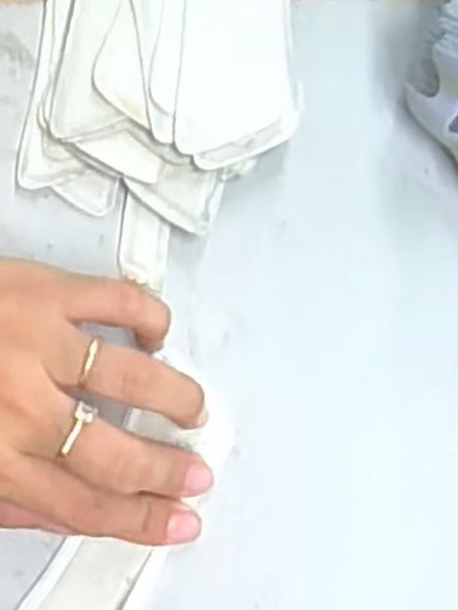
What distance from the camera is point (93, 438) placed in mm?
274

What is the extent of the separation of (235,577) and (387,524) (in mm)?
56

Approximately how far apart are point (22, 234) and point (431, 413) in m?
0.165

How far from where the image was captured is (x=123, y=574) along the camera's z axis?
313mm

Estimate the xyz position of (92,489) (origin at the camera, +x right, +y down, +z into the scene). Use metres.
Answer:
(-0.044, 0.058, 0.288)

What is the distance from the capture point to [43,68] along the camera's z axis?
344 millimetres

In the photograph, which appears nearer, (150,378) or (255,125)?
(150,378)

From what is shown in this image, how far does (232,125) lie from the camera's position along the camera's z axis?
0.320 m

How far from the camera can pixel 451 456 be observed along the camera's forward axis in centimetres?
32.2

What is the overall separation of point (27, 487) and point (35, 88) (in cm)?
15.6

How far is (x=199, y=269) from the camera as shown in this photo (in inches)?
13.13

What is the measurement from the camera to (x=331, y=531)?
0.322 meters

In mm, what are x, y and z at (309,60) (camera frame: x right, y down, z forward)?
(32, -98, 350)

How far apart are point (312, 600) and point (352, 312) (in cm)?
10.1

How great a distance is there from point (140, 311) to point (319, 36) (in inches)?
5.49

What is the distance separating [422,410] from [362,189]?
85 mm

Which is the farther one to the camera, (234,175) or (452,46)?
(234,175)

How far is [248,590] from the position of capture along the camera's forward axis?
31.9 centimetres

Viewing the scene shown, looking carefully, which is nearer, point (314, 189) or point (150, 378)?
point (150, 378)

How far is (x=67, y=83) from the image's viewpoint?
333 millimetres

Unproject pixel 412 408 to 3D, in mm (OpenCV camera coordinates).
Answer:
(65, 36, 325)
